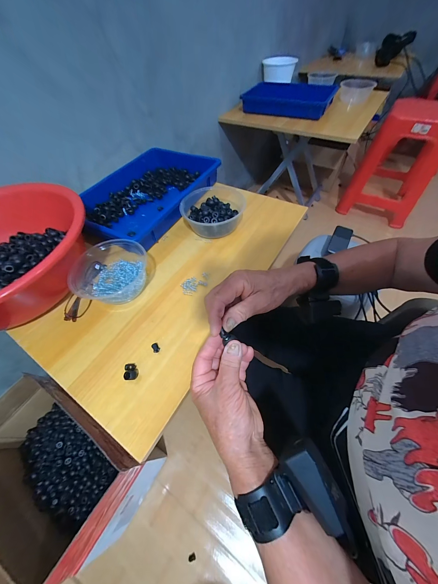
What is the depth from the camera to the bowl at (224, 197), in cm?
50.7
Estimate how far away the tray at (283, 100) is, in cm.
96.3
